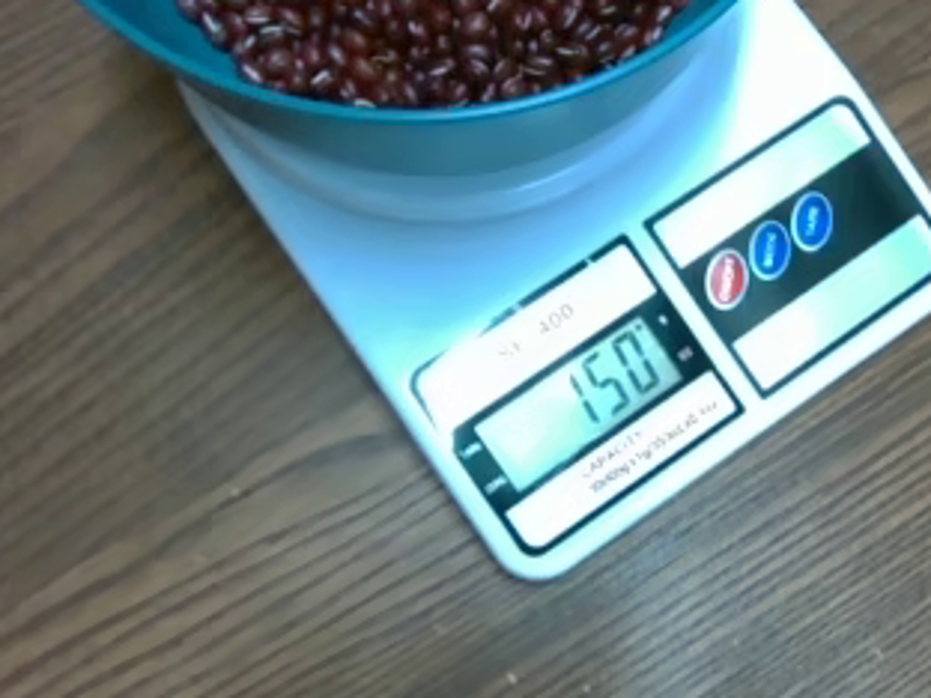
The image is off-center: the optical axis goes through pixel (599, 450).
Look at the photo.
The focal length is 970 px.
**Question:** What would the coordinates of the display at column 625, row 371 be in the camera's reference frame (x right, y up, z forward), in inches?
**Answer:** (0.3, 0.8, 9.8)

